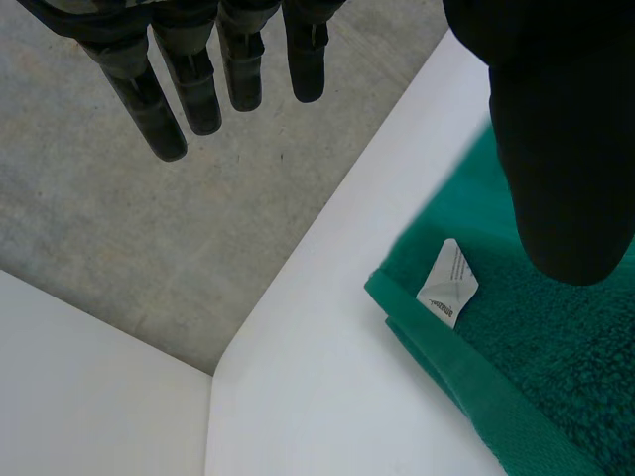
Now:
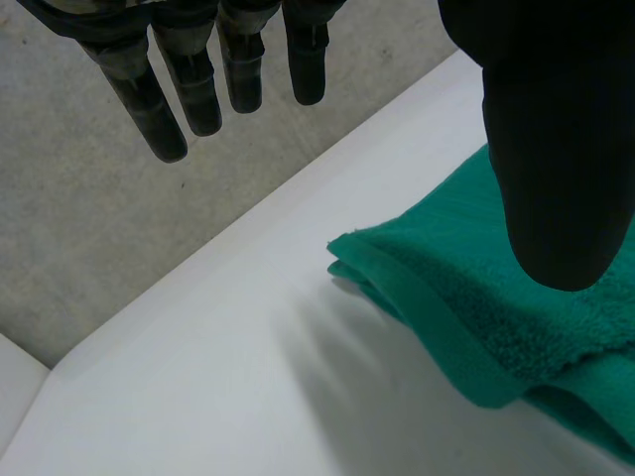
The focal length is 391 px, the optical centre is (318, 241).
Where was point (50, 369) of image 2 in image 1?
[211, 375]
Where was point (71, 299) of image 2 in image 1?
[209, 303]
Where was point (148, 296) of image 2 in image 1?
[281, 279]
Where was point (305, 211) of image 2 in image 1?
[435, 126]
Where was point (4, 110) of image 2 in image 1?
[101, 131]
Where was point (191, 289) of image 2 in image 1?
[331, 252]
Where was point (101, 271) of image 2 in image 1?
[229, 267]
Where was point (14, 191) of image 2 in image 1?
[131, 209]
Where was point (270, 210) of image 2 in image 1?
[384, 149]
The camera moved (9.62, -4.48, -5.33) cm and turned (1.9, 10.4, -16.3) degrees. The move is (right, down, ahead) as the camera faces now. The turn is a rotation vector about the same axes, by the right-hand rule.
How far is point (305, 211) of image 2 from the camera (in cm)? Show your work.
Match in image 1: (435, 126)
Lens distortion: small
Without the rotation = (435, 126) rotated by (-1.9, -10.4, 16.3) degrees = (385, 170)
Disparity in x = 385 - 305 = 80 px
Pixels from centre = 385 - 318 = 67 px
Depth = (focal length × move right - pixels from centre × move ahead) / disparity = (391 × 9.62 - 67 × (-5.33)) / 80 = (3761.42 - (-357.11)) / 80 = 4118.53 / 80 = 51.5 cm
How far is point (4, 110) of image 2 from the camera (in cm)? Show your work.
Match in image 1: (101, 131)
Lens distortion: small
Without the rotation = (101, 131) rotated by (-1.9, -10.4, 16.3) degrees = (46, 59)
Disparity in y = 59 - 110 = -51 px
Pixels from centre = 59 - 241 = -182 px
Depth = (focal length × move down - pixels from centre × move ahead) / disparity = (391 × (-4.48) - (-182) × (-5.33)) / (-51) = (-1751.68 - 970.06) / (-51) = -2721.74 / (-51) = 53.4 cm
